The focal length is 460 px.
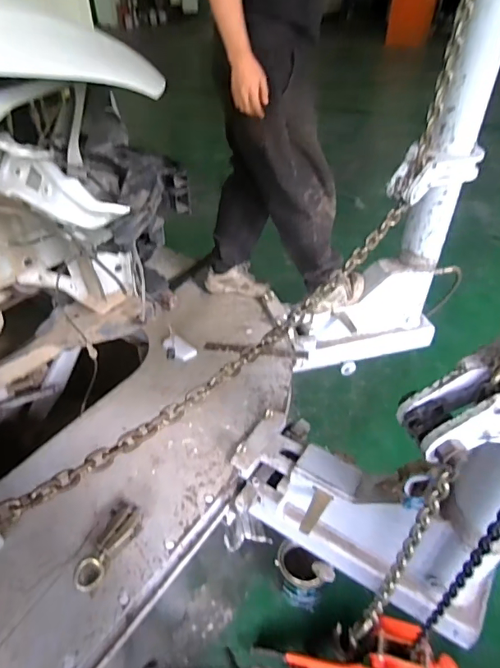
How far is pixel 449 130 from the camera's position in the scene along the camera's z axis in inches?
54.88

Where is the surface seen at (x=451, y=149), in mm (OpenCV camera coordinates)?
(593, -546, 1407)

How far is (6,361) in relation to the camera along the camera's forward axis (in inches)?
40.35

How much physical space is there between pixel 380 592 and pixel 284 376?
2.137 feet

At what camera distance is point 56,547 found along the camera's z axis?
43.05 inches

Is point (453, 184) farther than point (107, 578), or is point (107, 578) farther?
point (453, 184)

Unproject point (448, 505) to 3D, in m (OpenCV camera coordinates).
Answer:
(0.411, 0.357, 0.972)

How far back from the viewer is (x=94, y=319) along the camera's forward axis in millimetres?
1078

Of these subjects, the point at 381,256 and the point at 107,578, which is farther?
the point at 381,256

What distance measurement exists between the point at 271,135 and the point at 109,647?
4.368ft

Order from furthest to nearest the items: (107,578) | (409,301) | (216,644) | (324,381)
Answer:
(324,381) → (409,301) → (216,644) → (107,578)

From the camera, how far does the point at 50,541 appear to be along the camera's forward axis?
1100 millimetres

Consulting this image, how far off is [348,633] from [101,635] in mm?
752

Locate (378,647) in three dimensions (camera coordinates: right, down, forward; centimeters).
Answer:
(33.5, 82.4, 121.2)

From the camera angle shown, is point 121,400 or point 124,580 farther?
point 121,400

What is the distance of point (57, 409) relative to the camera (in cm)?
179.9

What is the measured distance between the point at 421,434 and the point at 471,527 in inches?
16.59

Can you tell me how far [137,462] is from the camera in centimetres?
122.7

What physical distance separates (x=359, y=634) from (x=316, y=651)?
178 millimetres

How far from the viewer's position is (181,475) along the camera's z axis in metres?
1.205

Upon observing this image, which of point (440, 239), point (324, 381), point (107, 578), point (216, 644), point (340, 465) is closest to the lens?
point (107, 578)

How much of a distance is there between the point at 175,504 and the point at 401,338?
1.143m

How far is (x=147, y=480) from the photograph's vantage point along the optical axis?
3.911 feet
